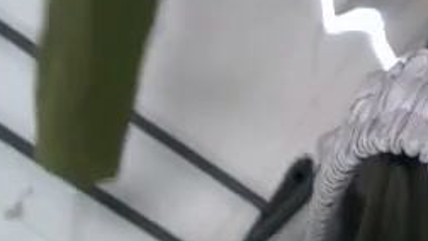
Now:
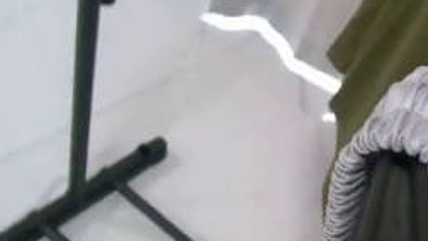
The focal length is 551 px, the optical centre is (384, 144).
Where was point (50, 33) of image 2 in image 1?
out of view
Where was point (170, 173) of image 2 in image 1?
out of view
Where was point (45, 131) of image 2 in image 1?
out of view
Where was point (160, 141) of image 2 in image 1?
out of view
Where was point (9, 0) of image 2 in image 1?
out of view
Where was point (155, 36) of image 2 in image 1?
out of view
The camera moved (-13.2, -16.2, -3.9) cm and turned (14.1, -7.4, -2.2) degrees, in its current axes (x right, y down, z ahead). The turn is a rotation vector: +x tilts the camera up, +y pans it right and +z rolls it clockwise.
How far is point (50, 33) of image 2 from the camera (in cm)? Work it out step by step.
Match in image 1: out of view, so can't triangulate
Depth ≈ 116.9 cm
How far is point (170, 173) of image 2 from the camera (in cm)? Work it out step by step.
Match in image 1: out of view, so can't triangulate
Depth ≈ 108.3 cm
